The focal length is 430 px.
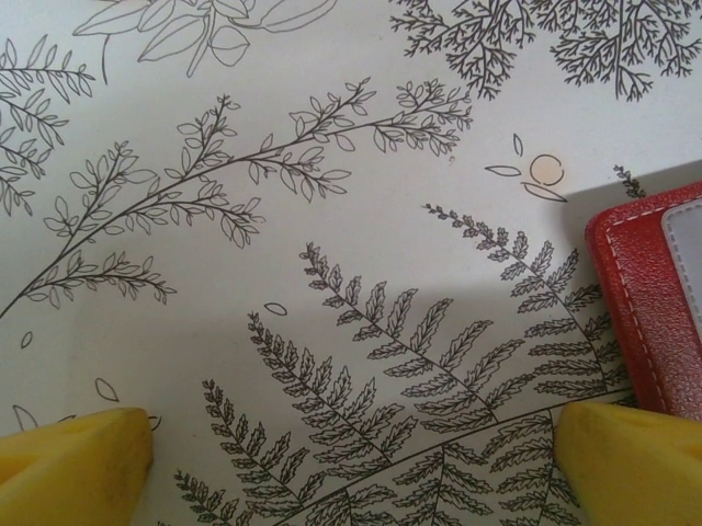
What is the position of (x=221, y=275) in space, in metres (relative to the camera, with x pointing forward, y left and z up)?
(0.097, 0.030, -0.003)

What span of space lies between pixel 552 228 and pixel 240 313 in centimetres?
7.2

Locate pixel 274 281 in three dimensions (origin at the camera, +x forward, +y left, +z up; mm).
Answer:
(96, 18, -4)

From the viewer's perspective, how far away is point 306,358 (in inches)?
3.74

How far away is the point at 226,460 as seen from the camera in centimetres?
9.4

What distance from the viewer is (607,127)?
9.6 cm

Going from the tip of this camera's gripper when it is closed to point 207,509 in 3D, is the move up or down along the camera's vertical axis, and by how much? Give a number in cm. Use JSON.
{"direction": "down", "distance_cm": 2.0}

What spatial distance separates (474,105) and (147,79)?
0.077 metres

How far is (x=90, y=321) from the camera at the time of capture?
0.319 ft

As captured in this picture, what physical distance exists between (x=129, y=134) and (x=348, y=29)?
0.186 ft

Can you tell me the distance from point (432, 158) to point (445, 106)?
0.041ft

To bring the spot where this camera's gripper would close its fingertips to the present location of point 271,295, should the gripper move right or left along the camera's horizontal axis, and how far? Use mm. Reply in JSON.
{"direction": "left", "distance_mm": 21}

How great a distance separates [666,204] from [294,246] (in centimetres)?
7.6

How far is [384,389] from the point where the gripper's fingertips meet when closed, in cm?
0.8

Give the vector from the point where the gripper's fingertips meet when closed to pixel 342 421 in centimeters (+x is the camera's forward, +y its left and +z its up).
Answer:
(0.0, 0.4, 0.0)

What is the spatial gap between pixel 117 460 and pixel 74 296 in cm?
4.1

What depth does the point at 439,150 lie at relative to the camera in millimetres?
97

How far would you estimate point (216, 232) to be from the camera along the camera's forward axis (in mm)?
97

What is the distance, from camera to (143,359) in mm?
96

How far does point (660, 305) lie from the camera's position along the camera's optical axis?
8.5 cm

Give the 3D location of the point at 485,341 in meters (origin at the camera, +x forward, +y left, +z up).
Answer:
(0.094, -0.029, -0.017)

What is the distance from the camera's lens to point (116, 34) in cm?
10.1
